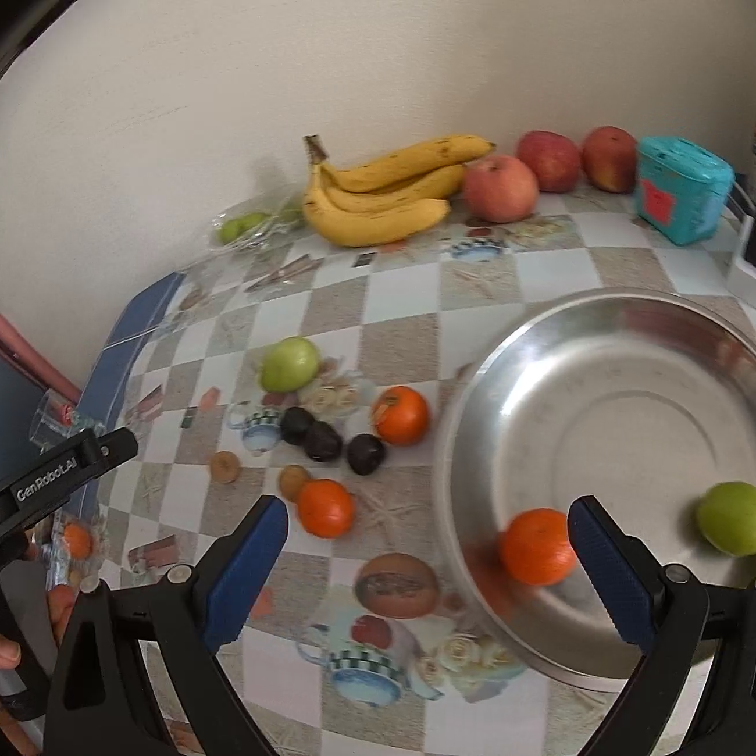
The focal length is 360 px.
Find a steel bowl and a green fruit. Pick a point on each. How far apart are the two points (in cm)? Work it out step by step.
Steel bowl: at (628, 397), depth ≈ 20.4 cm
Green fruit: at (289, 366), depth ≈ 25.8 cm
Offset in the image plane ≈ 23.7 cm
Depth offset = 25.8 − 20.4 = 5.4 cm
Distance = √(offset in the image plane² + depth offset²) = √(23.7² + 5.4²) = 24.3 cm
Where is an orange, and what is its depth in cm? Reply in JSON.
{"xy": [535, 549], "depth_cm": 15.1}
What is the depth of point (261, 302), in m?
0.36
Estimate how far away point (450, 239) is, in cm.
32.4
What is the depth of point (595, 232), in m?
0.28
